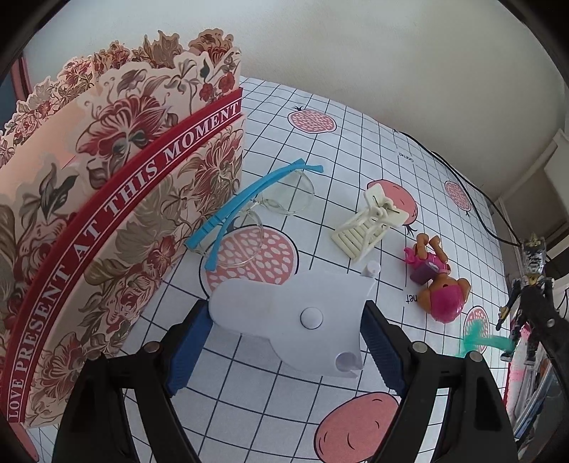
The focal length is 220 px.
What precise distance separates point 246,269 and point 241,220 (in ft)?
0.135

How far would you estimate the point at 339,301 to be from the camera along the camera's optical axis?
10.0 centimetres

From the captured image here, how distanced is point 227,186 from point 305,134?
0.464 ft

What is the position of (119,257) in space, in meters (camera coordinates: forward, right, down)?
(0.089, -0.082, 0.006)

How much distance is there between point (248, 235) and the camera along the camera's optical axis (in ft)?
0.555

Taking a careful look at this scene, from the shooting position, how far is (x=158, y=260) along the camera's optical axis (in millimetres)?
124

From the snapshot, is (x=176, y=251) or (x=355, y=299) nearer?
(x=355, y=299)

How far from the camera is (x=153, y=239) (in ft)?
0.362

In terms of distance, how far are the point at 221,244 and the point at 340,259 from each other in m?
0.096

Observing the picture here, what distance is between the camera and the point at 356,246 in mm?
176

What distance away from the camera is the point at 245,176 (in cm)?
19.6

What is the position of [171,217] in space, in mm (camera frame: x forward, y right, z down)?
(118, -65, -17)

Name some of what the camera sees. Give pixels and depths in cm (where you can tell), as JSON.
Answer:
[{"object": "pink-haired doll", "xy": [441, 289], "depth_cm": 15.5}, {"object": "round snap", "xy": [312, 318], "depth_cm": 9.7}, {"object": "red band", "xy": [117, 199]}]

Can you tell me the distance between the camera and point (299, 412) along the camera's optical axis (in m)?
0.119

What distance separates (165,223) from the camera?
0.114 metres

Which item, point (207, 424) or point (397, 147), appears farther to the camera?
point (397, 147)

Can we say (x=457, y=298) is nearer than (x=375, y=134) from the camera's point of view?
Yes

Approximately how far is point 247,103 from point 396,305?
1.003 ft
